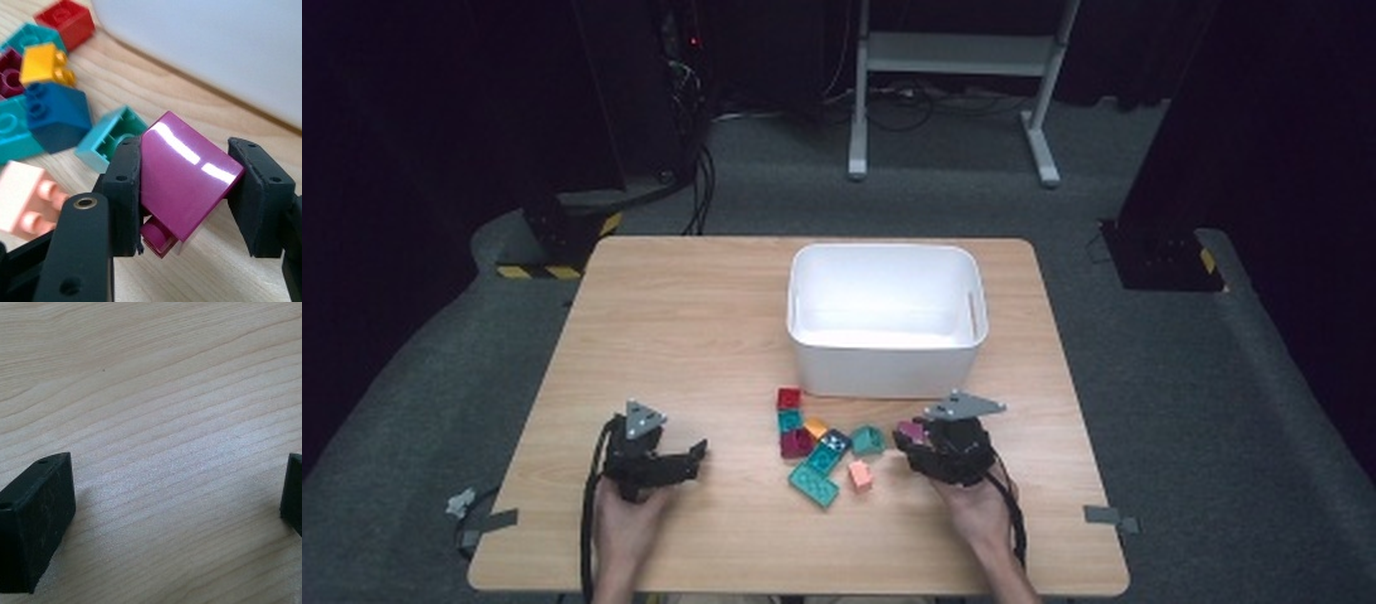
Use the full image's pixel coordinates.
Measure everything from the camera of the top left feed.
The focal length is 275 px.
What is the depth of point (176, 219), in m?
0.085
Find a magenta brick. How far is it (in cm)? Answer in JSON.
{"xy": [184, 183], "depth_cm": 8.9}
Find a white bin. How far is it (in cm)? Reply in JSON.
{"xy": [277, 64], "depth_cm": 12.7}
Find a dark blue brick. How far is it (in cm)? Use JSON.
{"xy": [54, 116], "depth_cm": 14.8}
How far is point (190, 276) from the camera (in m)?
0.128
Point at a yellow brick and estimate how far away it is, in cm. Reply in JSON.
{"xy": [42, 64], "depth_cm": 16.6}
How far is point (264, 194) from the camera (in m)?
0.075
